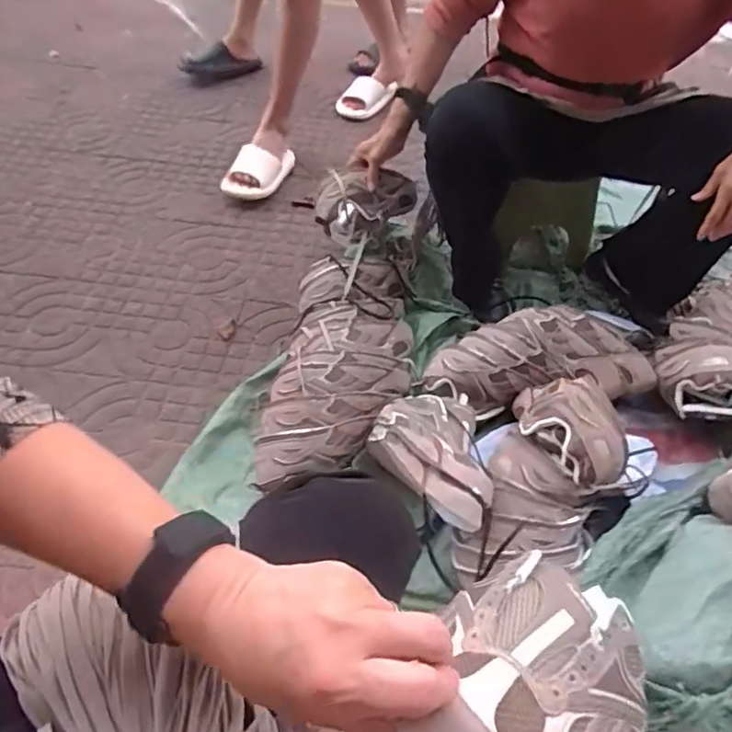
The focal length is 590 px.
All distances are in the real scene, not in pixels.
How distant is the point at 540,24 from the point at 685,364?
0.645 metres

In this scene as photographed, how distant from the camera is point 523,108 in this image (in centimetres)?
110.3

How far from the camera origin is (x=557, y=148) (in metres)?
1.214

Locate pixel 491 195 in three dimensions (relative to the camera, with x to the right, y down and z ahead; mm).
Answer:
(243, -330, 1138)

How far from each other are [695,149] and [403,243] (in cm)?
63.9

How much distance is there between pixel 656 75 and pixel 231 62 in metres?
1.364

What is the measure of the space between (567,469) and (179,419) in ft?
2.218

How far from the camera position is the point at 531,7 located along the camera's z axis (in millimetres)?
1001

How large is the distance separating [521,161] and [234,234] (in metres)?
0.694

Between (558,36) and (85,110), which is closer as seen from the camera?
(558,36)

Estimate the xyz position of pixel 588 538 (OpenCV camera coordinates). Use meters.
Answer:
(0.321, 0.249, 0.848)

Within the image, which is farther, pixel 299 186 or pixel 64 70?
pixel 64 70

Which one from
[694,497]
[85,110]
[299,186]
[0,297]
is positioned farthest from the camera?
[85,110]

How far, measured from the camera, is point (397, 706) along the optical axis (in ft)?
0.813

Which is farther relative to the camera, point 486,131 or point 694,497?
point 486,131

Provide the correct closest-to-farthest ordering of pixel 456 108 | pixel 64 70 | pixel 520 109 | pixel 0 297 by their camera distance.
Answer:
pixel 456 108 → pixel 520 109 → pixel 0 297 → pixel 64 70

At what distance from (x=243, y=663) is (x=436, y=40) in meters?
1.221

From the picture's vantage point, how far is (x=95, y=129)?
1.754m

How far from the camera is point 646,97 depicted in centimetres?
111.9

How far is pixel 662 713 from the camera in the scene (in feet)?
2.158

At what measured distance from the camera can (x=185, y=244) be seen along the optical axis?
4.660 feet

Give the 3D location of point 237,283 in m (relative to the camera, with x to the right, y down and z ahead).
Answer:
(-0.291, -0.187, 1.333)

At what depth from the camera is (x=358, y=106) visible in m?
1.841
